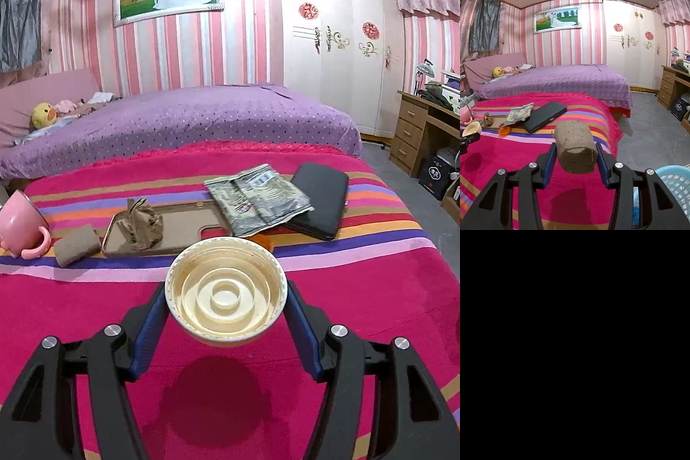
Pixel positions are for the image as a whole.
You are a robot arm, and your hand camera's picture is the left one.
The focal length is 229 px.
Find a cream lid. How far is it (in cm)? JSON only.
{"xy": [226, 290], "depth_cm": 11.3}
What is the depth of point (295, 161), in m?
0.353
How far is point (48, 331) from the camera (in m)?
0.152
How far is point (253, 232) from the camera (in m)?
0.224
